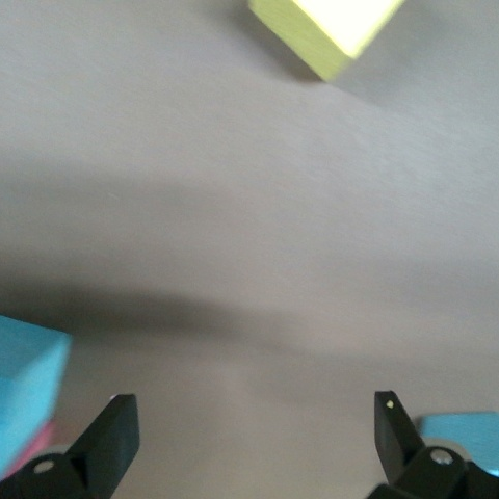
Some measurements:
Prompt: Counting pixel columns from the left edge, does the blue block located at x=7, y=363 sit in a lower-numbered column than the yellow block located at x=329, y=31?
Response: yes

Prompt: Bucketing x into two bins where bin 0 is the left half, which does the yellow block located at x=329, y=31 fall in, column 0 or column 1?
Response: column 1

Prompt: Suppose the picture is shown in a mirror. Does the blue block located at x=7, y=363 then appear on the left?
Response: no

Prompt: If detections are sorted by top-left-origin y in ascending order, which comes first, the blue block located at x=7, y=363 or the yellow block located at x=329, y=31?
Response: the yellow block

